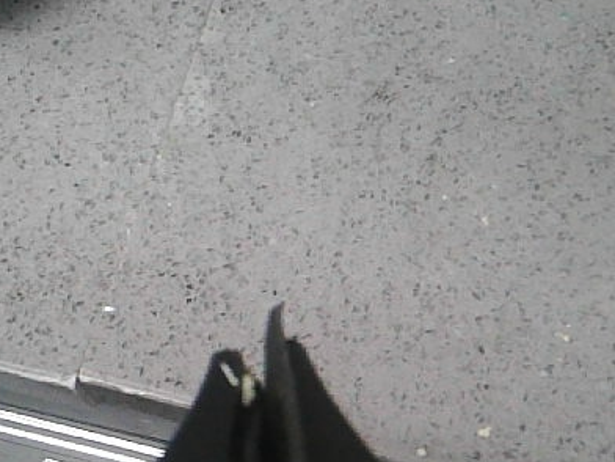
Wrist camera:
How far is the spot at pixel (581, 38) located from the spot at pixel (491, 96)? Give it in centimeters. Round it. approximately 5 centimeters
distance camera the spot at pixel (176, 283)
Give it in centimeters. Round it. approximately 28 centimeters
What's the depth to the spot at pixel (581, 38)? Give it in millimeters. approximately 335 millimeters
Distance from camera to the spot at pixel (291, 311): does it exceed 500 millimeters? no
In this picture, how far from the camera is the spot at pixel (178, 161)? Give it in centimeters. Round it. approximately 30 centimeters
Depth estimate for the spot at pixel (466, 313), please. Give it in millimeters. approximately 281 millimeters
